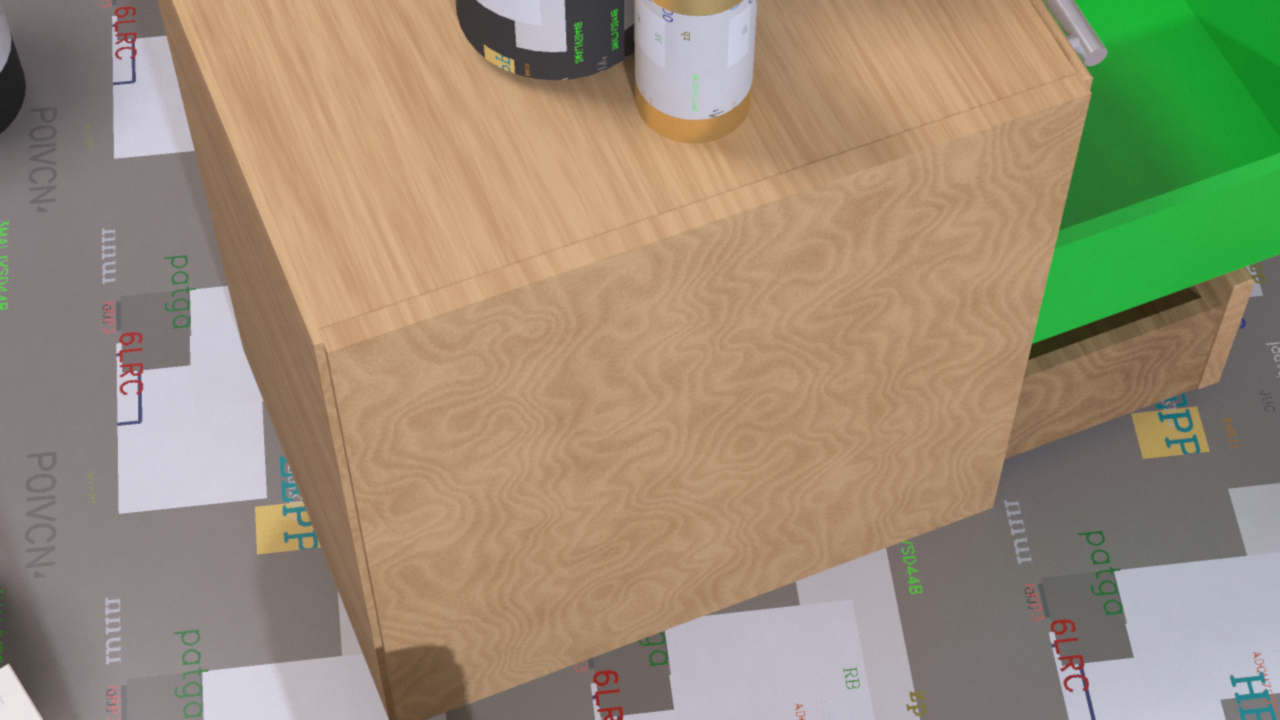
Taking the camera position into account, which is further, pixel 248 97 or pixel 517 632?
pixel 517 632

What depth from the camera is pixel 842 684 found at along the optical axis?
3.998 feet

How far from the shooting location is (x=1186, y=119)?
4.107 ft

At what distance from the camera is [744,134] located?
981 mm

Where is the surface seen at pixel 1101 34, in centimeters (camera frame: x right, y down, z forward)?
(23.4, -16.5, 128.1)

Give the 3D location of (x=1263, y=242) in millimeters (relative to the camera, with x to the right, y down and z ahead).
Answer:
(295, -56, 1195)

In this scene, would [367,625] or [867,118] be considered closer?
[867,118]

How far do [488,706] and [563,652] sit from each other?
45mm

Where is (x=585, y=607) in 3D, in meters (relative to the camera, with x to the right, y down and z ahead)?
(-0.025, 0.115, 1.180)

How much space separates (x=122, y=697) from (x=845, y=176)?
1.544ft

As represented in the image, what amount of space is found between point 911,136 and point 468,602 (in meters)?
0.305

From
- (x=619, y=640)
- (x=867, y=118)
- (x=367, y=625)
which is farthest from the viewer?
(x=619, y=640)

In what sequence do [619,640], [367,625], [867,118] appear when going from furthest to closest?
[619,640] > [367,625] > [867,118]

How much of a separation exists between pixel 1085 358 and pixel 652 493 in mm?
241

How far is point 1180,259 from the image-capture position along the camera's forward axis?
117.5cm

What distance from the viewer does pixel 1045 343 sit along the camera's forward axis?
4.291ft

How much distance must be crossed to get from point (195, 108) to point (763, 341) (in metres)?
0.266

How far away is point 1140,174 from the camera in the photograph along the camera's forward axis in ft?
4.047

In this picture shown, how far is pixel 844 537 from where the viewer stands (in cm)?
123.0

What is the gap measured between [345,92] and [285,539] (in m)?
0.338

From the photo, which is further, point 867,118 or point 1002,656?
point 1002,656

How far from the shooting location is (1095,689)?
1.217 metres

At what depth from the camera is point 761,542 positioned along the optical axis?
119.8 cm
